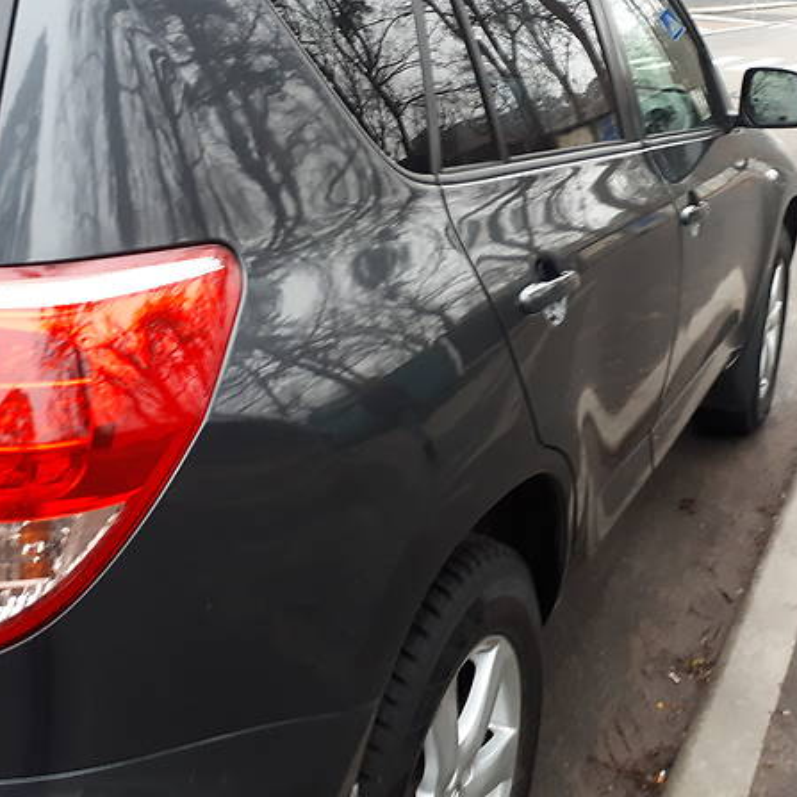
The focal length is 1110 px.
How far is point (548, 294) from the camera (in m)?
1.613
